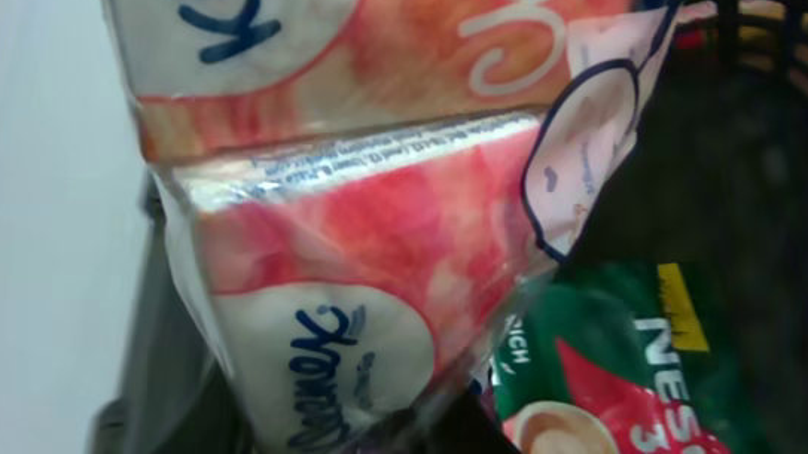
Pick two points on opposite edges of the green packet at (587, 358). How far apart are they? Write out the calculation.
Real size ≈ 13.4 cm
Edges: (494, 358), (735, 358)
Size in pixels = 735 − 494 = 241 px
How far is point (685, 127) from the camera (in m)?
0.312
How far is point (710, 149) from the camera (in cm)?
30.0
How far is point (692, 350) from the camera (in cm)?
26.5
